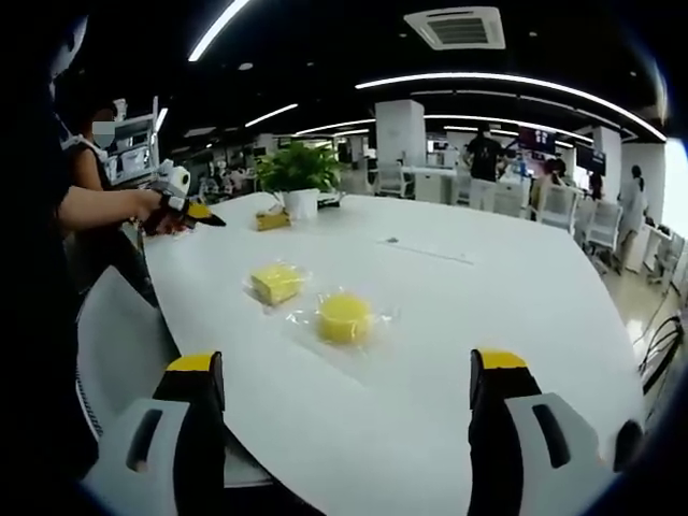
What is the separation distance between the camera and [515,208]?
2.340 metres

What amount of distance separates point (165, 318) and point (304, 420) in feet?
1.245

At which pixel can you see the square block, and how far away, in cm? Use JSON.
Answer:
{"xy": [278, 283], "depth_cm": 40.3}

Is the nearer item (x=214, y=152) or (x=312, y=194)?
(x=312, y=194)

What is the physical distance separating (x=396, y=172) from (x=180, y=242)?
3.193 m

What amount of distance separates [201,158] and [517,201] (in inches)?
265.98

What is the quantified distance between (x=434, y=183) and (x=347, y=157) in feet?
10.018

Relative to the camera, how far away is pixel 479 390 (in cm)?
7.1

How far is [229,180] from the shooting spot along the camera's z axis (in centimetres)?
511.0

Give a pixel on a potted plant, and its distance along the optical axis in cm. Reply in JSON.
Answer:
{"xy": [301, 167], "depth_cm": 82.4}

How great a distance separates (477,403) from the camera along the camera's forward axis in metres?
0.068

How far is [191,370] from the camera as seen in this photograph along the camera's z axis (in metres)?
0.074

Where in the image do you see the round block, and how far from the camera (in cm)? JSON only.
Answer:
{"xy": [344, 318], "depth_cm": 31.0}

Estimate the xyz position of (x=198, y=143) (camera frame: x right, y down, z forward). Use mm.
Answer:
(-3886, -2923, 4551)

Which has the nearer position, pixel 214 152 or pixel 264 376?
pixel 264 376

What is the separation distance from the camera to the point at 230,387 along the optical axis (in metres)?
0.236

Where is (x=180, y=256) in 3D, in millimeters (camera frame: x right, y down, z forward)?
(-611, 8, 678)

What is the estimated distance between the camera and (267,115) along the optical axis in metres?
4.701

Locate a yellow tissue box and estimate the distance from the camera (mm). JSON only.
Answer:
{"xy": [276, 218], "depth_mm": 845}

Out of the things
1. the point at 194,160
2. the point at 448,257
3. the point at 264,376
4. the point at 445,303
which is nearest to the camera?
the point at 264,376

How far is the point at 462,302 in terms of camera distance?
371 millimetres

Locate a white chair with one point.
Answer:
(118, 344)
